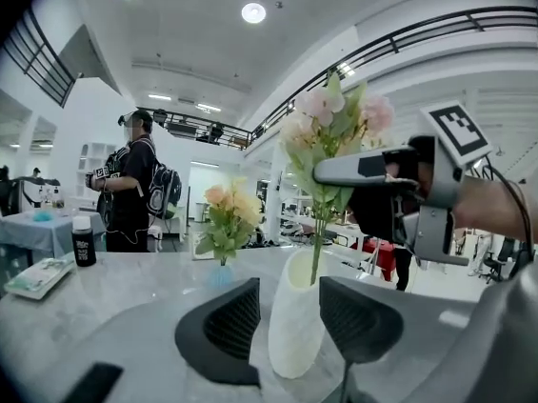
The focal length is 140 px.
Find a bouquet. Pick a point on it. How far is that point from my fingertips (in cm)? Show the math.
Where the fingertips would meet: pixel (299, 273), depth ~ 11.0 cm
Bouquet: pixel (233, 209), depth ~ 29.1 cm
Ahead = object depth - fingertip depth = 29.1 - 11.0 = 18.1 cm
Right of the fingertips ~ -12.5 cm
Down from the fingertips ~ -4.9 cm
Distance = sqrt(ahead**2 + right**2 + down**2) = sqrt(18.1**2 + (-12.5)**2 + (-4.9)**2) = 22.5 cm
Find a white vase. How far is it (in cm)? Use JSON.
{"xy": [296, 329], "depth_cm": 13.7}
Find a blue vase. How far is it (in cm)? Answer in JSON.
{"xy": [220, 276], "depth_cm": 25.6}
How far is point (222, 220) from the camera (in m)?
0.287
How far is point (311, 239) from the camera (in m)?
2.373
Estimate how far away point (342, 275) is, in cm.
51.9
